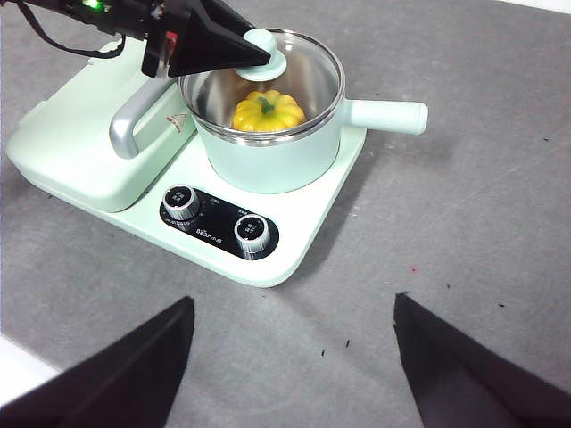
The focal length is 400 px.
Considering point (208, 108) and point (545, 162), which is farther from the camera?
point (545, 162)

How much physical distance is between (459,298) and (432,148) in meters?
0.201

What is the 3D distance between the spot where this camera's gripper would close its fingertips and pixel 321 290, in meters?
0.309

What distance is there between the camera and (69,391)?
7.3 centimetres

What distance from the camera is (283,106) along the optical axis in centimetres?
42.7

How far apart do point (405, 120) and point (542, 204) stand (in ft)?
0.681

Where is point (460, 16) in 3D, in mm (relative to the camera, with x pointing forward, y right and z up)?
(662, 275, 322)

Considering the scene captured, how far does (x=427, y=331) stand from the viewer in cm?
9.5

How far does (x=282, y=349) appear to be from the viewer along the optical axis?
39.4 centimetres

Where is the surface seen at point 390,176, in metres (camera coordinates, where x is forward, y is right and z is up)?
(0.501, 0.122, 0.045)

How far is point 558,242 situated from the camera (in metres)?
0.441

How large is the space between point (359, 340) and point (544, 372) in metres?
0.171

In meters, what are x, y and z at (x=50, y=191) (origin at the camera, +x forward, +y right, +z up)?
(0.451, -0.270, 0.024)

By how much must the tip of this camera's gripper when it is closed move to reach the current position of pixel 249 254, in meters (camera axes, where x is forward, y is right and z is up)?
(0.265, -0.043, -0.011)

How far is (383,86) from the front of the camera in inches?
23.07

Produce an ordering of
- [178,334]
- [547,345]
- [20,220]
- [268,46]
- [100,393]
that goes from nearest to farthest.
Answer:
[100,393]
[178,334]
[268,46]
[547,345]
[20,220]

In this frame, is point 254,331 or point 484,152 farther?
point 484,152

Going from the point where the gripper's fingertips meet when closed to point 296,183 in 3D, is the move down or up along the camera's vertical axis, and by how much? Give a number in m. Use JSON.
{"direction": "up", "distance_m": 0.060}

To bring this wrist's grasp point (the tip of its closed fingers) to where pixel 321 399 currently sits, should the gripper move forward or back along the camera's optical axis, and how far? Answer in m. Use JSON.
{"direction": "forward", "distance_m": 0.246}

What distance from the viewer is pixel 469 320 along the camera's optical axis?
0.401 meters

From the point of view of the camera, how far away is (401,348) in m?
0.113

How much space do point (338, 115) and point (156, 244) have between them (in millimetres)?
229

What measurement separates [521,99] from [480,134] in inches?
3.63

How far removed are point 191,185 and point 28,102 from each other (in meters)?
0.356

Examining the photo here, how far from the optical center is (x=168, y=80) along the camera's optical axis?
0.426 m

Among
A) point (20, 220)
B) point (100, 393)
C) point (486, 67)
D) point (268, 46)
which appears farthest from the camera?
point (486, 67)

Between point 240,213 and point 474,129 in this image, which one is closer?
point 240,213
